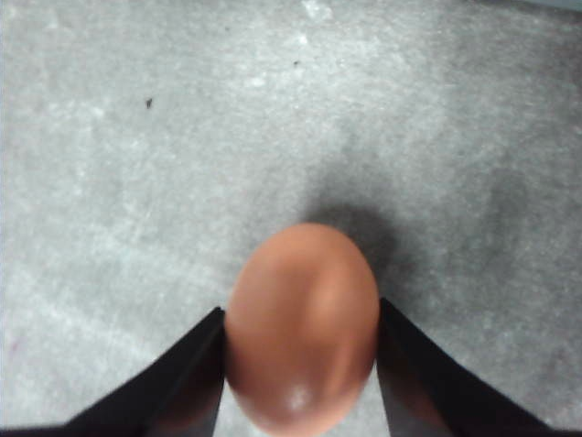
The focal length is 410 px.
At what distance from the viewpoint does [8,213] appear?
17.0 cm

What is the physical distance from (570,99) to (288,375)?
0.111m

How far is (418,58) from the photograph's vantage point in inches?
5.15

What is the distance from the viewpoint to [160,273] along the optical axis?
0.152 metres

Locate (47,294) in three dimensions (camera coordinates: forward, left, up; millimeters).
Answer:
(164, 95, -30)

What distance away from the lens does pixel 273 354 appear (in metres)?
0.092

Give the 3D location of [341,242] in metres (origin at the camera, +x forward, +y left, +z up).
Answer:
(0.108, -0.013, -0.006)

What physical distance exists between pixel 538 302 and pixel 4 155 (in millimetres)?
203

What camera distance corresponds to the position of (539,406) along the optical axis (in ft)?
0.393

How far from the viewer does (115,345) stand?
0.512 feet

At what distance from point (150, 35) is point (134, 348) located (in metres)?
0.117

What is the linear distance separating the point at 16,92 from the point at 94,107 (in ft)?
0.129

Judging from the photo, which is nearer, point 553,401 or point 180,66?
point 553,401

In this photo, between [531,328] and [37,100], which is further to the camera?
[37,100]

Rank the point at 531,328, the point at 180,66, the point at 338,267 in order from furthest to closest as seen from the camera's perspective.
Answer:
the point at 180,66
the point at 531,328
the point at 338,267

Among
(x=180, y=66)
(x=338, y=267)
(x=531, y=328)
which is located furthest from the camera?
(x=180, y=66)

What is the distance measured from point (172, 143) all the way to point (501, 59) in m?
0.113

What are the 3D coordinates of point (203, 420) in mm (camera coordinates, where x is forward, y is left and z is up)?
(96, 20, -47)

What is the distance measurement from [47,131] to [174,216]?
6.6 centimetres

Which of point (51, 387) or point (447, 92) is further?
point (51, 387)

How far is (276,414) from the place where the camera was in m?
0.093

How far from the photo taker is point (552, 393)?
0.391ft

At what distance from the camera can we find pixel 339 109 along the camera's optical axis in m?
0.137
